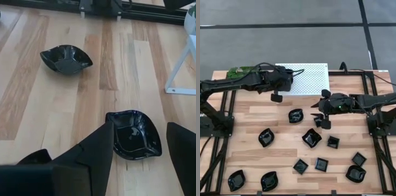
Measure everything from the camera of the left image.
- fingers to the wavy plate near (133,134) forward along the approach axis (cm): 16
